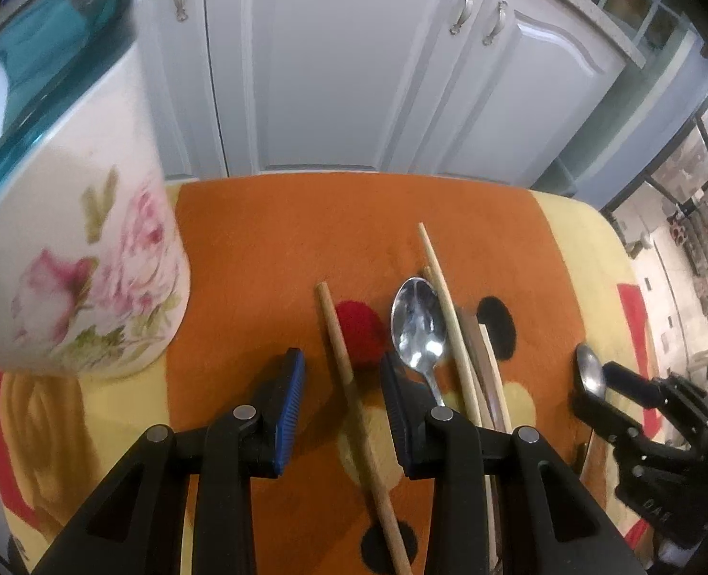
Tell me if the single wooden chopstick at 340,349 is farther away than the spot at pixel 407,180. No
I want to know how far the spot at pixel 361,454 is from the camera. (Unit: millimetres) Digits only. 115
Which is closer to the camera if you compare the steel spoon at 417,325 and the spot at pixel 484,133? steel spoon at 417,325
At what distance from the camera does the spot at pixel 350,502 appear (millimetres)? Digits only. 105
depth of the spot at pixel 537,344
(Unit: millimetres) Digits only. 153
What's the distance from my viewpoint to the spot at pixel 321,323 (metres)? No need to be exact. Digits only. 0.14
